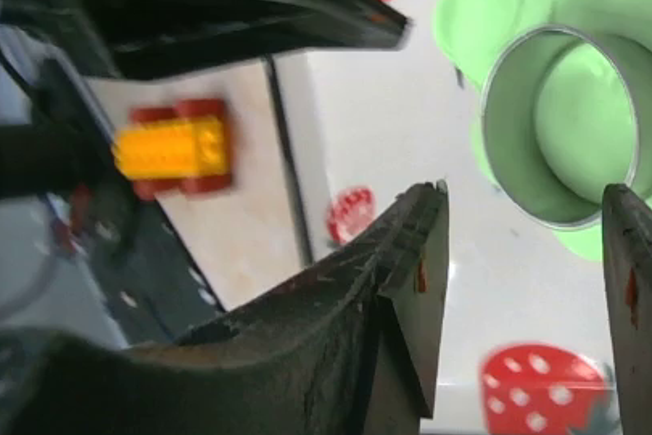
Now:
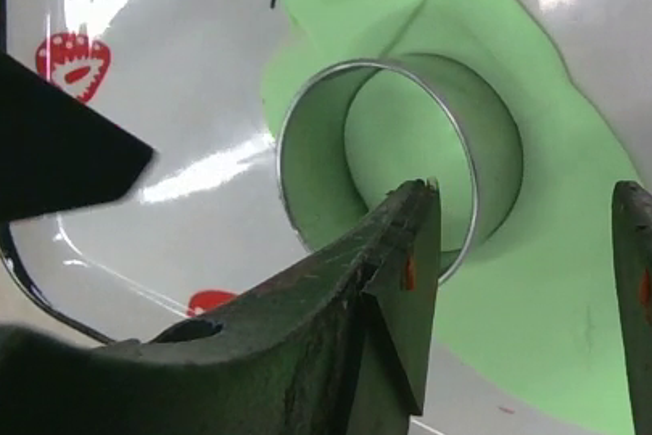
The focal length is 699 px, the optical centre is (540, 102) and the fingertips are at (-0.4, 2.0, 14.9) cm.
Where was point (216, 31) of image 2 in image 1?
[431, 131]
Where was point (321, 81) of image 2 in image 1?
[492, 88]
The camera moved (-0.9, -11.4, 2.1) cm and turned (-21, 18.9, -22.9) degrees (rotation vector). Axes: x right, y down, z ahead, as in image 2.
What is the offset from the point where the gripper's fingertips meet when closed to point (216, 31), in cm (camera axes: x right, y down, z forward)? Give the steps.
In image 1: (431, 131)
Lens distortion: small
With the camera's turn undone = (431, 131) rotated by (21, -18.9, 22.9) degrees = (213, -249)
Parallax in y = -249 - 31 = -280 px
Pixels from centre = -249 - 102 = -351 px
Depth = (focal length * move down - pixels from centre * move ahead) / parallax = (699 * (-11.4) - (-351) * 2.1) / (-280) = (-7968.6 - (-737.1)) / (-280) = -7231.5 / (-280) = 25.8 cm
Right of the camera = (x - centre x) * depth / focal length = (216 - 540) * 25.8 / 699 = -12.0 cm
Down from the camera = (y - centre y) * depth / focal length = (31 - 102) * 25.8 / 699 = -2.6 cm
Offset = (right, down, depth) - fingertips = (-12.0, -2.6, 25.8) - (-0.4, 2.0, 14.9) = (-11.6, -4.6, 10.9) cm
Would closing now pinch that exact spot? no
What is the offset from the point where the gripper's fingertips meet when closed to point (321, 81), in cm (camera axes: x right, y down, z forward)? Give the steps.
In image 1: (492, 88)
Lens distortion: small
With the camera's turn undone = (492, 88) rotated by (21, -18.9, 22.9) degrees = (303, -264)
Parallax in y = -264 - 81 = -345 px
Pixels from centre = -264 - 102 = -366 px
Depth = (focal length * move down - pixels from centre * move ahead) / parallax = (699 * (-11.4) - (-366) * 2.1) / (-345) = (-7968.6 - (-768.6)) / (-345) = -7200 / (-345) = 20.9 cm
Right of the camera = (x - centre x) * depth / focal length = (321 - 540) * 20.9 / 699 = -6.5 cm
Down from the camera = (y - centre y) * depth / focal length = (81 - 102) * 20.9 / 699 = -0.6 cm
Offset = (right, down, depth) - fingertips = (-6.5, -0.6, 20.9) - (-0.4, 2.0, 14.9) = (-6.1, -2.6, 6.0) cm
Would closing now pinch that exact spot? no
